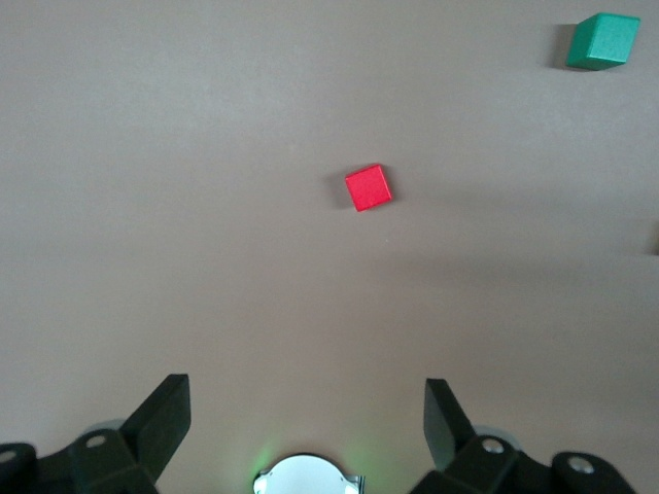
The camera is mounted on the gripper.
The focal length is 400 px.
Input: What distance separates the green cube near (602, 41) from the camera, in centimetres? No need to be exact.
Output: roughly 47 cm
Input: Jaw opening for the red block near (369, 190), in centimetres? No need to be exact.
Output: roughly 5 cm
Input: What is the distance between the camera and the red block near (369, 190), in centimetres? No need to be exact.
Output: roughly 53 cm
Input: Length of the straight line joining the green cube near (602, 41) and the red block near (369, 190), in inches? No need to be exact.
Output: roughly 13 in
